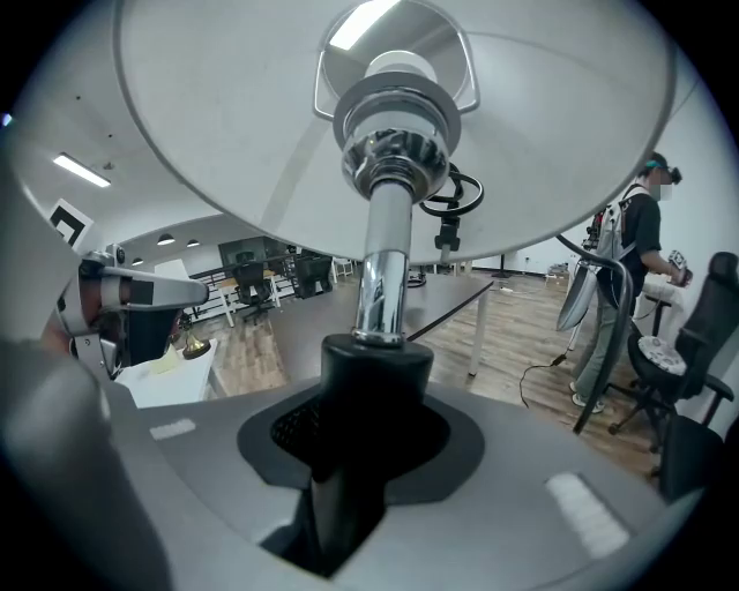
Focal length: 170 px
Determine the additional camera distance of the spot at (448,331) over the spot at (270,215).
1.65 meters

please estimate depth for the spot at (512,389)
0.93 meters

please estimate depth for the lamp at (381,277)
0.05 meters

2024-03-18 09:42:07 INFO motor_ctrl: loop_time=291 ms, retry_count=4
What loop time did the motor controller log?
291 ms

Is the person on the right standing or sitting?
Standing

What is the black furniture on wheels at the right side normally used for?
It is an office chair, used for sitting on, usually at a desk.

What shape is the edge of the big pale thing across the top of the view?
Curved and rounded

